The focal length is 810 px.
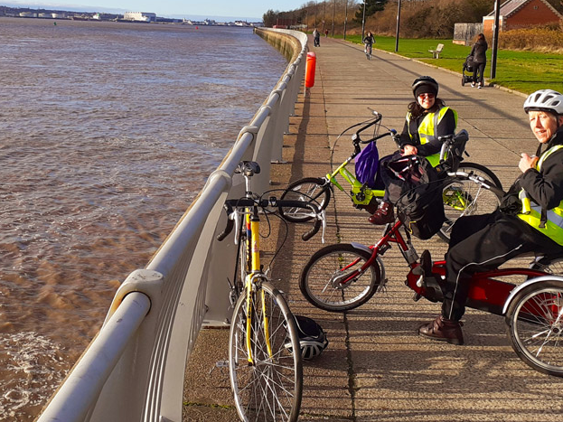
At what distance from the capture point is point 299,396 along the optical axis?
3420mm

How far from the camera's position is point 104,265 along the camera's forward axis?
8.49 metres

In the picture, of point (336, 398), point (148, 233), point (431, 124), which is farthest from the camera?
point (148, 233)

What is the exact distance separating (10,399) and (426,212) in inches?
123

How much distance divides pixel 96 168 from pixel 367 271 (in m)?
9.85

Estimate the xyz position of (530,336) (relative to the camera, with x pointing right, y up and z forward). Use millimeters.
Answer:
(1388, -699, 4620)

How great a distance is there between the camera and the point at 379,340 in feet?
16.3

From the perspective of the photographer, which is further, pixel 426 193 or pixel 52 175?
pixel 52 175

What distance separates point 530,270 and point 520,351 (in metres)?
0.46

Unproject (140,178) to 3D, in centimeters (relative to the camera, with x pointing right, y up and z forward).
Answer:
(-232, 54, 1329)

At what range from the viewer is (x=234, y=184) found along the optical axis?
489cm

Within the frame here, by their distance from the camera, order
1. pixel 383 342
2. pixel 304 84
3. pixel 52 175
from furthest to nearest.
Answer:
1. pixel 304 84
2. pixel 52 175
3. pixel 383 342

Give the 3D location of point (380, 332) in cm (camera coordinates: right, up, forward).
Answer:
(61, -75, 507)

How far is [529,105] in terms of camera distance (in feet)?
15.1

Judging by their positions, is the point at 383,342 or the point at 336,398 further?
the point at 383,342

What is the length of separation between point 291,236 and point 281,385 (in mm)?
3605

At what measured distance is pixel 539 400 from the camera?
4.26m

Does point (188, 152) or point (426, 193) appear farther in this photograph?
point (188, 152)

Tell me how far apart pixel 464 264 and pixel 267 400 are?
4.84ft

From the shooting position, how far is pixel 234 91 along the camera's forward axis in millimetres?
31170

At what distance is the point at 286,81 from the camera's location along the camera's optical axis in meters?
12.1

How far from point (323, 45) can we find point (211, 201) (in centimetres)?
6275

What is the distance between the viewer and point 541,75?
93.2 feet
